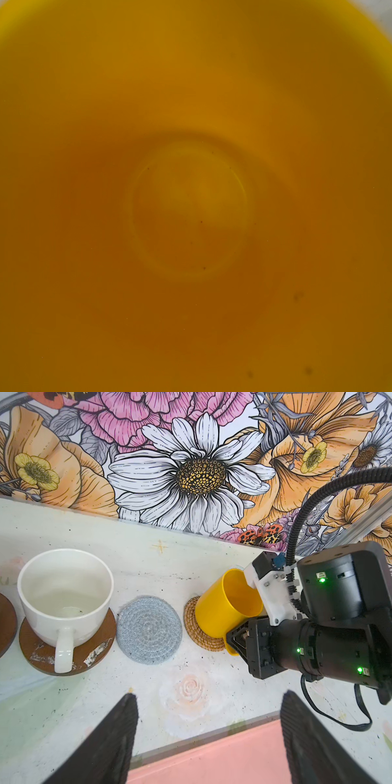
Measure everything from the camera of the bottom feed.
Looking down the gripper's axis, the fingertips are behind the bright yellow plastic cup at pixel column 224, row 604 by 8.4 inches.
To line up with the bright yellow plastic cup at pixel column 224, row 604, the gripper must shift right.
